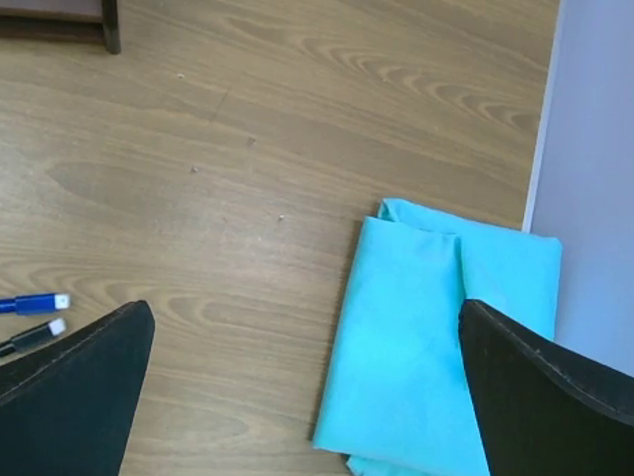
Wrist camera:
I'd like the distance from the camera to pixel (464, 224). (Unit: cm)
42.3
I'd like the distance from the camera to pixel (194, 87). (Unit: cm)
38.7
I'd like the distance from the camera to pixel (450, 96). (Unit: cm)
45.1
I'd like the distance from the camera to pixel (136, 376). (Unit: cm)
13.7
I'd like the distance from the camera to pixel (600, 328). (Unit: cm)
42.5
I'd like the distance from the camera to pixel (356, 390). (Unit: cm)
38.6
